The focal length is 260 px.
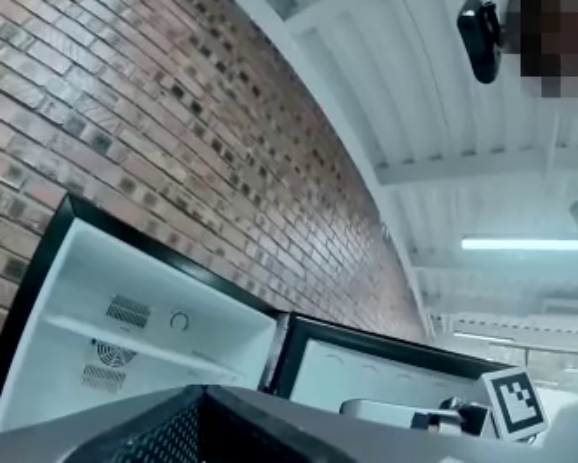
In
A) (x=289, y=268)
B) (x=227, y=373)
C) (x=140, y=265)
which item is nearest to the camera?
(x=140, y=265)

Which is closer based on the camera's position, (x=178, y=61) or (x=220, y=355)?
(x=220, y=355)

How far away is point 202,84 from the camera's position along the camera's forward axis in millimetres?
805

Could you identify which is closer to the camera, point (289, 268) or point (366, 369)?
point (366, 369)

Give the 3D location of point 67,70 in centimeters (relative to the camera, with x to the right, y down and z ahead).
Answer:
(-49.8, -42.5, 44.3)

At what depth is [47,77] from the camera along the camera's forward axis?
405 millimetres

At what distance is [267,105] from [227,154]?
1.191 ft

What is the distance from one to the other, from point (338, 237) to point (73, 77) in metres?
1.42

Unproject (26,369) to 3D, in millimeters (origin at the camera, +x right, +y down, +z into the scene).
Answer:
(-420, 232, 253)

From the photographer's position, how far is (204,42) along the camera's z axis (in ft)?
2.70

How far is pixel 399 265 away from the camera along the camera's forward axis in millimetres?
2915

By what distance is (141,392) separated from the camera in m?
0.42

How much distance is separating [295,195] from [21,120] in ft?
3.37

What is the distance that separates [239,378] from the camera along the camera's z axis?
16.97 inches

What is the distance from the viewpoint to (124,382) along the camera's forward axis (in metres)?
0.40

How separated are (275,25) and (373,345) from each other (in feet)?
4.96

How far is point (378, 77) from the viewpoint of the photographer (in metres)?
1.71
